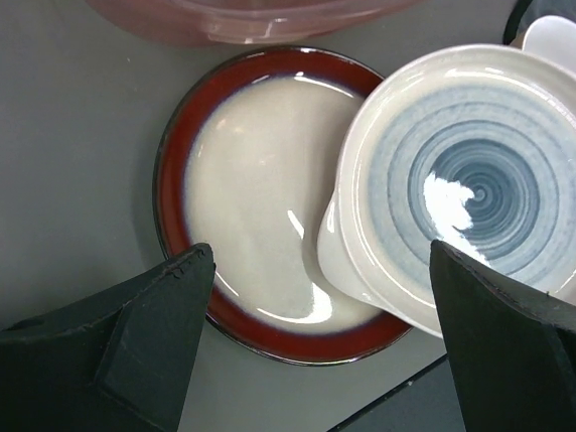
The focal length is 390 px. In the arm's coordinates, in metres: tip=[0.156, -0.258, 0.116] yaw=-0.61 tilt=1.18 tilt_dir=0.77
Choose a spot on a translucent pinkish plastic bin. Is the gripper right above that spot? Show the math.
Translucent pinkish plastic bin: pixel (174, 1)
Spot straight below the gripper: (254, 271)
Gap right in the image ≈ -0.062 m
Gap up in the image ≈ 0.090 m
Image right, in the arm's axes = (cos(yaw), sin(yaw)) = (cos(-0.61), sin(-0.61)) = (0.820, -0.573)
Image up, in the arm's axes = (-sin(yaw), cos(yaw)) = (0.573, 0.820)
Move = gap right * image right + gap up * image up = -0.062 * (0.820, -0.573) + 0.090 * (0.573, 0.820) = (0.001, 0.109) m
Goal = tip + move = (0.156, -0.258) + (0.001, 0.109) = (0.157, -0.149) m
Distance to move = sqrt(0.001^2 + 0.109^2) = 0.109 m
Lined up (within 0.02 m)? 0.109 >= 0.02, so no
